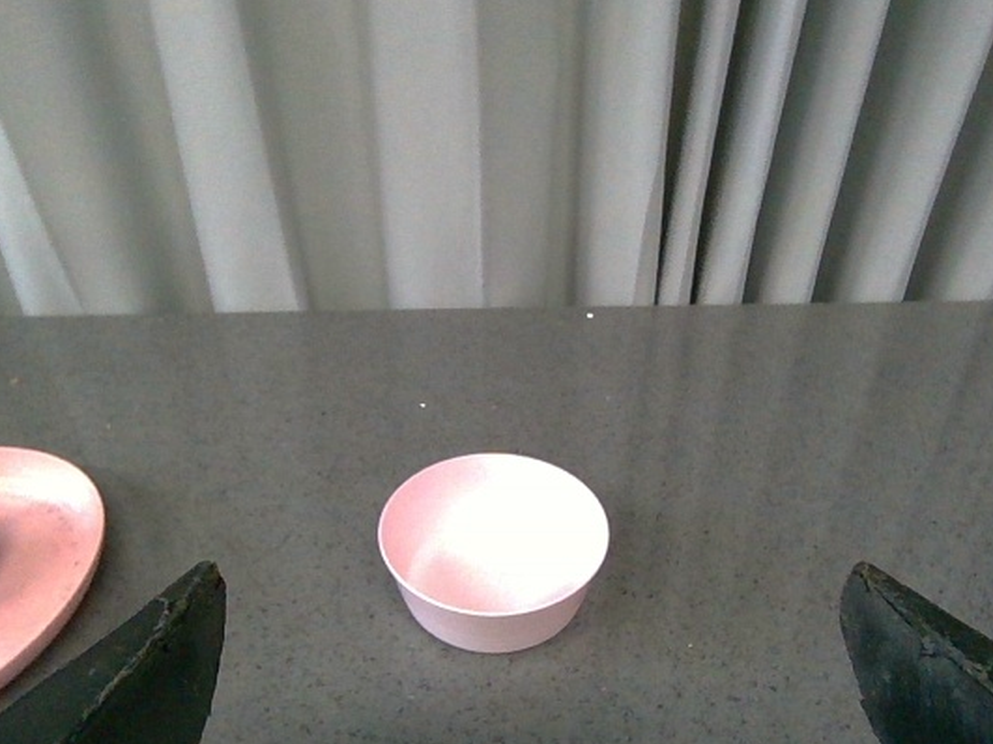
Could you tell me the width of the bowl at (x=494, y=539) in cm? Round it. 12cm
Tell me the distance from the viewpoint to the bowl at (x=494, y=539). Measure in cm. Round it. 45cm
